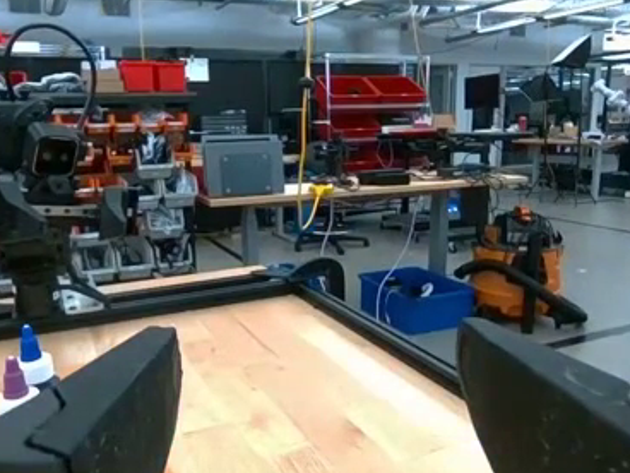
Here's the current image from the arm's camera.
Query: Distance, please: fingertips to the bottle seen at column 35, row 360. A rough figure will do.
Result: Around 34 cm to the bottle seen at column 35, row 360.
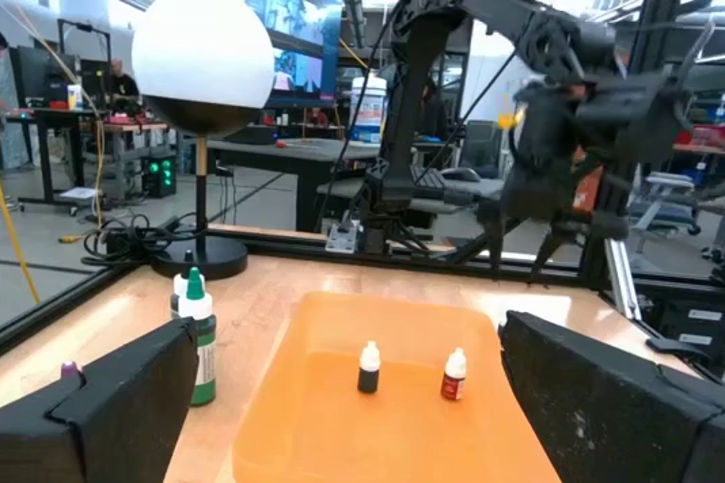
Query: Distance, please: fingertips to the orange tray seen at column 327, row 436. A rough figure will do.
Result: Around 28 cm to the orange tray.
